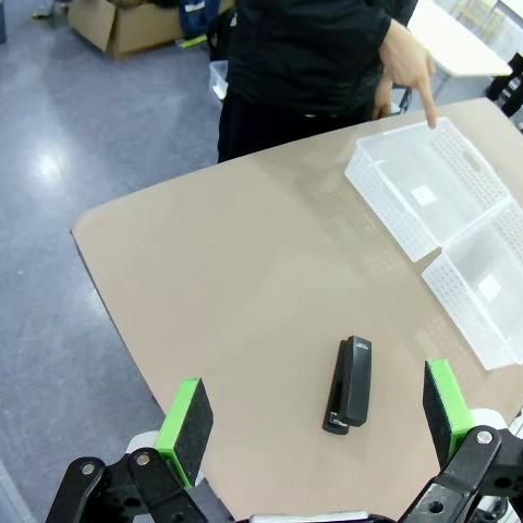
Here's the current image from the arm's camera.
Physically, the black desk stapler is about 0.121 metres in length.
